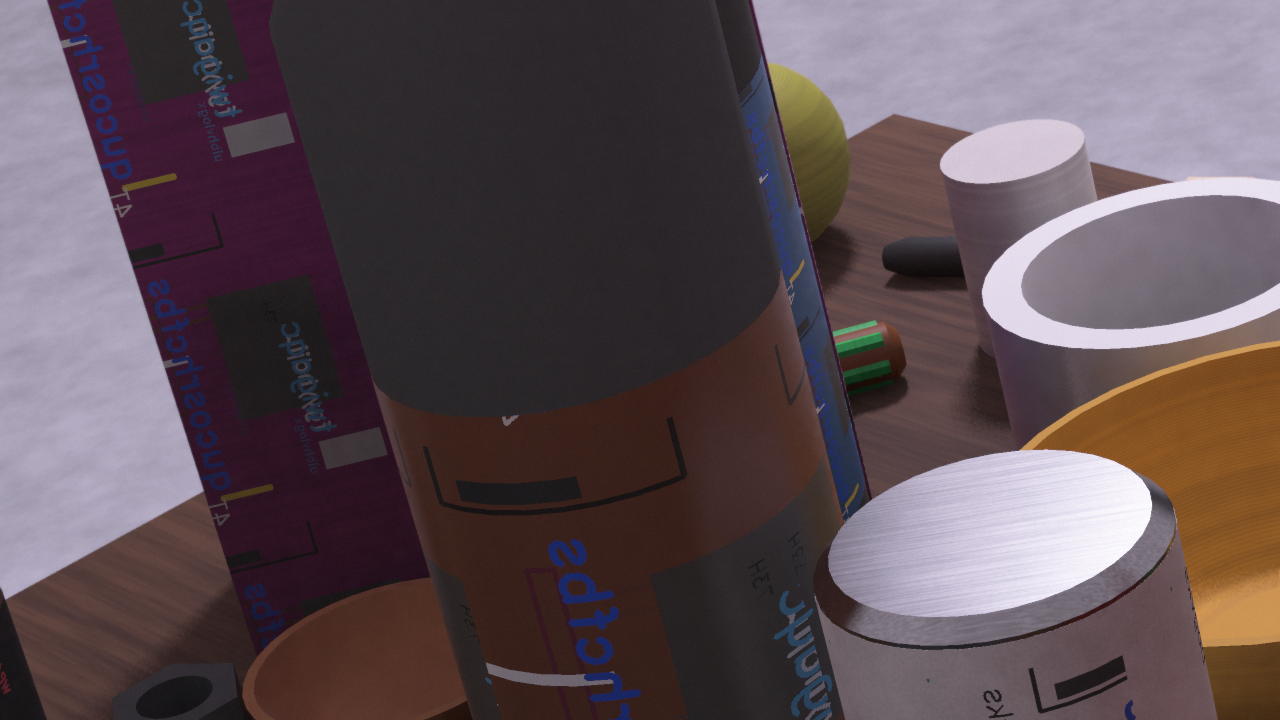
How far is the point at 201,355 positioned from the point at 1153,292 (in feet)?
0.845

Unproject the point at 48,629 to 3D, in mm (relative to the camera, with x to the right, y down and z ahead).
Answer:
(-163, 74, 1134)

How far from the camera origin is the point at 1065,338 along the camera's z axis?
40.75 inches

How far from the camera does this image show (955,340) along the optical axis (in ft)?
3.810

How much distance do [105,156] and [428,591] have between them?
0.465 feet

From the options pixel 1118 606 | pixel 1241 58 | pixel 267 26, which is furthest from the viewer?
pixel 1241 58

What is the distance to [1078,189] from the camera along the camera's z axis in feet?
3.679

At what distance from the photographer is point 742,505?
0.834 metres

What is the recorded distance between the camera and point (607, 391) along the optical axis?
2.668 feet

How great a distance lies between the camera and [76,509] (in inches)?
129.60

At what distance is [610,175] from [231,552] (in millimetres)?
306

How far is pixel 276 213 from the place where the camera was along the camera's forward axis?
103.4cm

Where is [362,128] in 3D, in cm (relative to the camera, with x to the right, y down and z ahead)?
(-5.4, -4.5, 79.8)

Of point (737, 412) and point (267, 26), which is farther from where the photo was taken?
point (267, 26)

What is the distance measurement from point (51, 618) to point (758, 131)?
11.63 inches

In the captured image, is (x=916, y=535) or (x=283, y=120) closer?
(x=916, y=535)

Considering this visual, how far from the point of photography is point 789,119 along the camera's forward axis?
3.967 feet

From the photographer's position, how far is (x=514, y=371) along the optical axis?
0.812 meters

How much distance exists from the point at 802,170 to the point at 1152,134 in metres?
2.280

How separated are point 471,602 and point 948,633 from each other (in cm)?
10.9

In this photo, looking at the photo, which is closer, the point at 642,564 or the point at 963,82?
the point at 642,564

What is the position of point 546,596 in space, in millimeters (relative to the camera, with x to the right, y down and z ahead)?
(-19, 48, 835)

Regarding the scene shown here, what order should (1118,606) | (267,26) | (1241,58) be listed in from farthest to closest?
(1241,58)
(267,26)
(1118,606)
